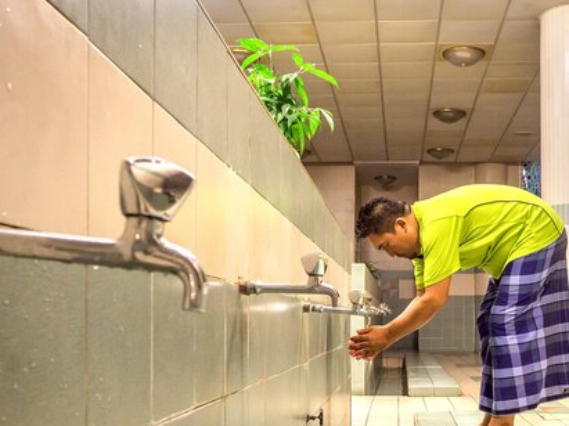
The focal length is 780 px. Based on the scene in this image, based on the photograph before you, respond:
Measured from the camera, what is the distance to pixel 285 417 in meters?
2.73

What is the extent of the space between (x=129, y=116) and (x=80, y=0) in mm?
208

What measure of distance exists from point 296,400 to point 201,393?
5.04 ft

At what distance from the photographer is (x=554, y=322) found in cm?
344

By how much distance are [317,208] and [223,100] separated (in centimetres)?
237

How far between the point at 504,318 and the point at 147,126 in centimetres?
248

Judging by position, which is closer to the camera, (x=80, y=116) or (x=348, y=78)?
(x=80, y=116)

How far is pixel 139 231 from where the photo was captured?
630 millimetres

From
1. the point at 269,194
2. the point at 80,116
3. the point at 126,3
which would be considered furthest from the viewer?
the point at 269,194

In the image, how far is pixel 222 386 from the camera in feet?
5.69

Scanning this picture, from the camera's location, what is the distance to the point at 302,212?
3.42m

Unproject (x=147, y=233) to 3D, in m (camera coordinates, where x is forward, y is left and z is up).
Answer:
(0.63, 0.11, -0.02)

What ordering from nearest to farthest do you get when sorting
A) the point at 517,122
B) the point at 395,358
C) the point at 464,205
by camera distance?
the point at 464,205 < the point at 517,122 < the point at 395,358

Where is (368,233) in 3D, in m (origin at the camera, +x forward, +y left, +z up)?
(3.31, -0.35, -0.08)

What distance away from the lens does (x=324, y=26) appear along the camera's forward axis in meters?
7.71

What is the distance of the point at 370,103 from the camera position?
420 inches

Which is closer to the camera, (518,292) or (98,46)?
(98,46)

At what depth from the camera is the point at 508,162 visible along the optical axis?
15.2 metres

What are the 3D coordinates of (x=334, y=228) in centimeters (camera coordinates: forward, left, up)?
(523, -33, -11)

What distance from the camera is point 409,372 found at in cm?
898

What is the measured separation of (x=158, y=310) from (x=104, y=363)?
25 centimetres

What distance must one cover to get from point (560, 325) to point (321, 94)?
23.3 feet

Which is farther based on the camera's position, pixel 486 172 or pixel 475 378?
pixel 486 172
